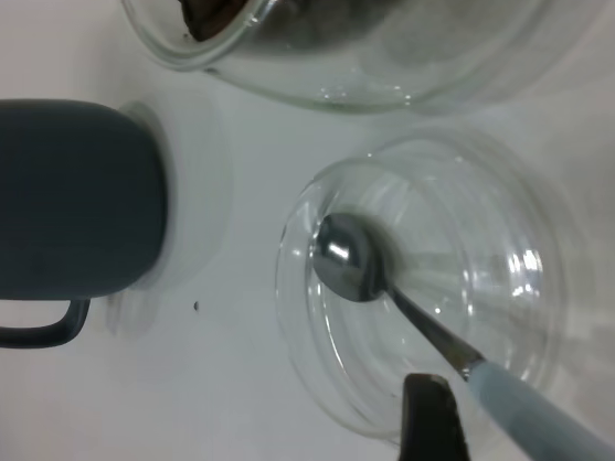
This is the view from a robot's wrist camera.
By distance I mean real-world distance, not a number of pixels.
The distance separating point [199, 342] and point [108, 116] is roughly 11.0 cm.
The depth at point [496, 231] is 16.9 cm.
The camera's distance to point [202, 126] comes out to 28.0 cm.
